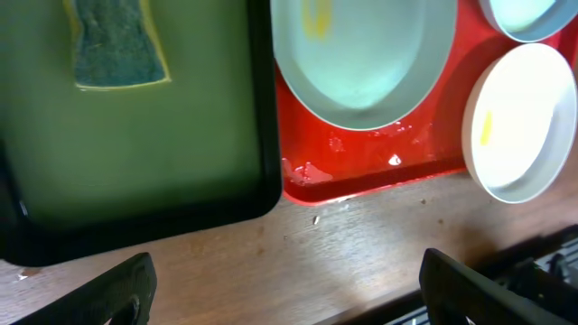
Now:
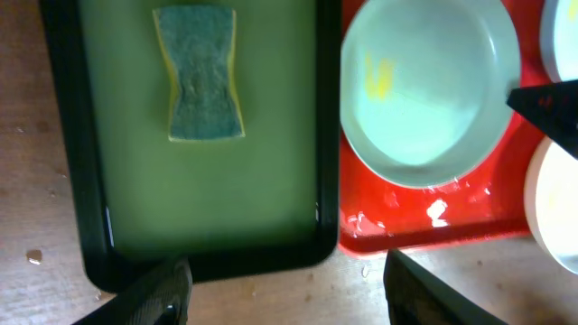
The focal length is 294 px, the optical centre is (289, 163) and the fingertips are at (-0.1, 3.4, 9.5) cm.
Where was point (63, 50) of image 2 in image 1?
out of view
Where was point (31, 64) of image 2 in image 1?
out of view
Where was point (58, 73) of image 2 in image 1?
out of view
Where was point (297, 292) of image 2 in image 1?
[248, 247]
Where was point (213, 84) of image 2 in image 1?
[121, 17]
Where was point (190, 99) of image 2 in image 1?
[94, 36]
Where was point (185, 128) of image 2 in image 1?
[94, 72]
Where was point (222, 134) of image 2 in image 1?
[141, 78]
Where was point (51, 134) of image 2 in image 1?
out of view
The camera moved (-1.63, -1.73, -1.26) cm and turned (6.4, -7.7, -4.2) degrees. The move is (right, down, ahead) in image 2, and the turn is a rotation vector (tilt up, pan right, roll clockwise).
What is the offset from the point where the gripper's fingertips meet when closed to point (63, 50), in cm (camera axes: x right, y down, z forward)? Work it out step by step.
In image 1: out of view, so can't triangulate
Depth ≈ 18.3 cm
Right of the camera ≈ -14.3 cm
Down from the camera ≈ -7.2 cm
From the fingertips = (right, down, depth) − fingertips = (-14.3, -7.2, 18.3) − (-0.1, 3.4, 9.5) = (-14.2, -10.6, 8.8) cm
Would the fingertips close on that exact spot? no
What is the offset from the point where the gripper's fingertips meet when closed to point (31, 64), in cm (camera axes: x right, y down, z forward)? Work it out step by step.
In image 1: out of view, so can't triangulate
Depth ≈ 20.4 cm
Right of the camera ≈ -18.2 cm
Down from the camera ≈ -7.0 cm
From the fingertips = (right, down, depth) − fingertips = (-18.2, -7.0, 20.4) − (-0.1, 3.4, 9.5) = (-18.1, -10.4, 10.9) cm
Would the fingertips close on that exact spot? no
